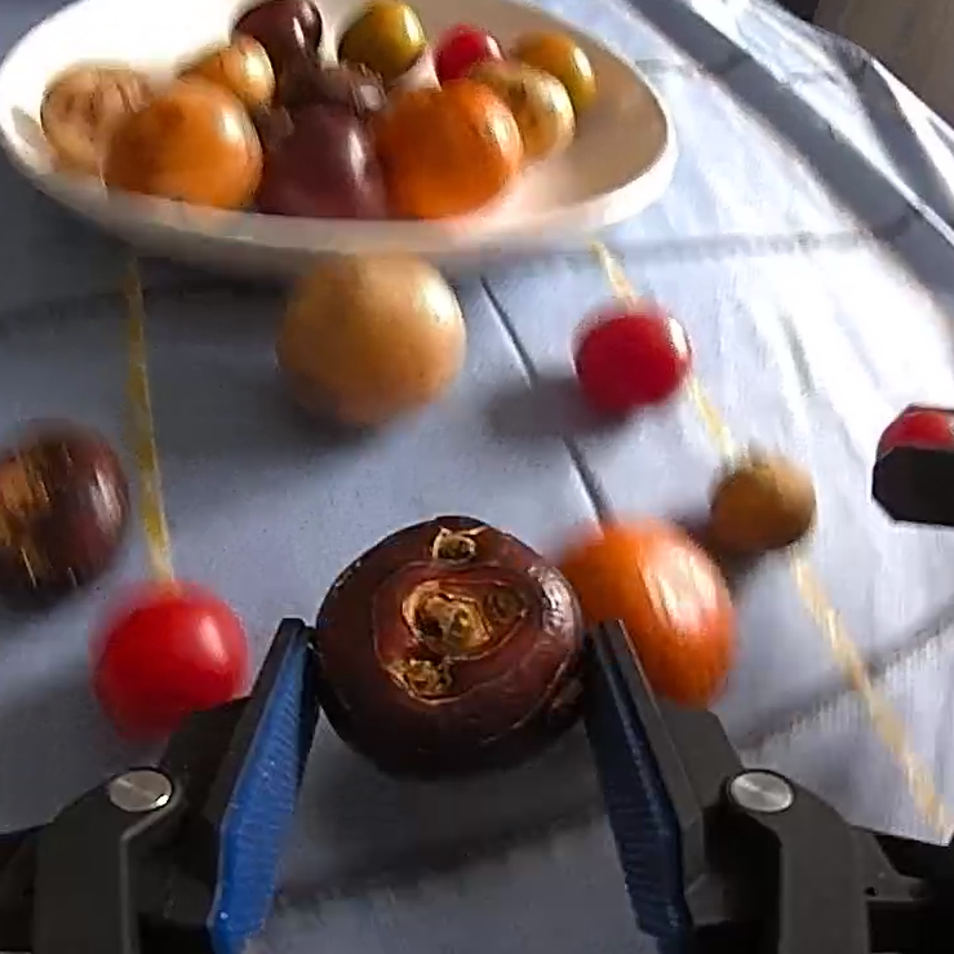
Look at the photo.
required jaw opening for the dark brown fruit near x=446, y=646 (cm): 3.9
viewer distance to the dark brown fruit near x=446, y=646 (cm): 11.1
